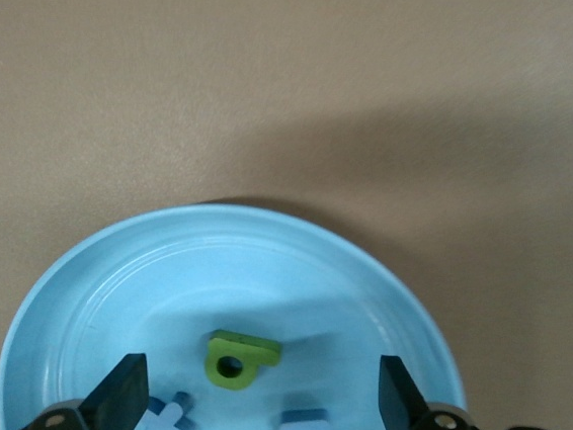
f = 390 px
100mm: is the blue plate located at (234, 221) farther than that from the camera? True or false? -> true
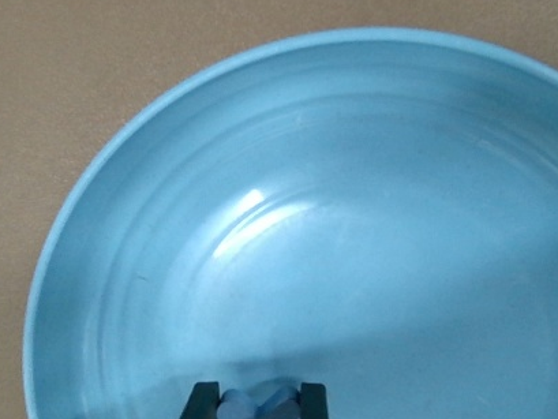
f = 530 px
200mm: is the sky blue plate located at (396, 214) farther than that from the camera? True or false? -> false
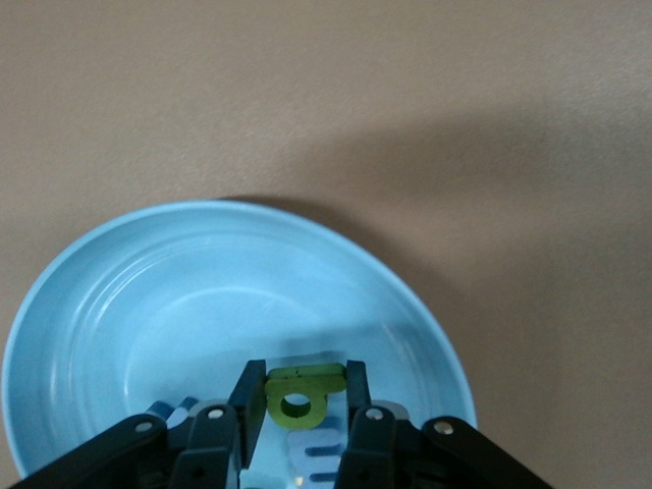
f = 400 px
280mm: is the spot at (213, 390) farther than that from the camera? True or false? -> false
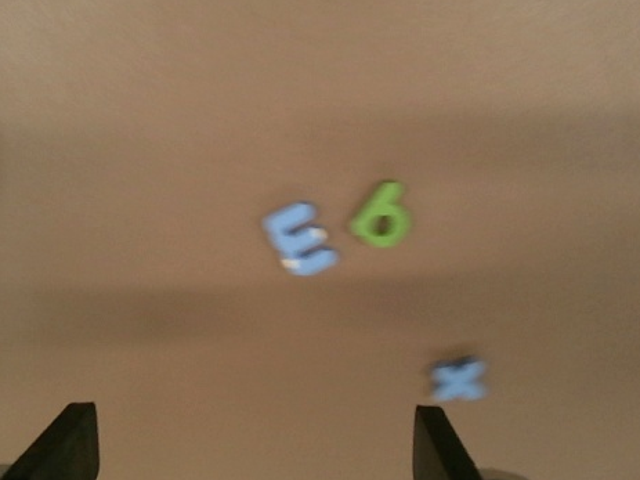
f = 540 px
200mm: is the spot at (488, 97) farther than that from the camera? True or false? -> true
